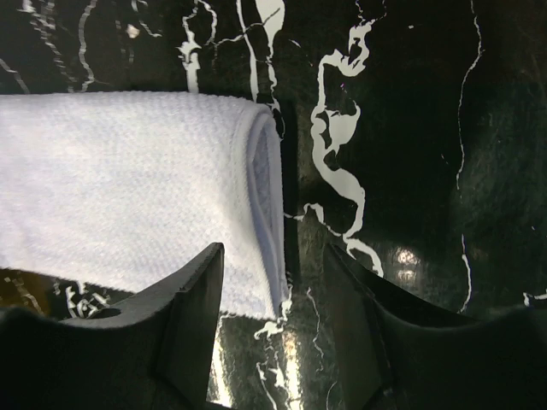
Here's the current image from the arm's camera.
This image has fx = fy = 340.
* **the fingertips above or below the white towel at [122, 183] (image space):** below
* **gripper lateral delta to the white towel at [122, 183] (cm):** left: 8.7
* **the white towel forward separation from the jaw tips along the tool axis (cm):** 5.5
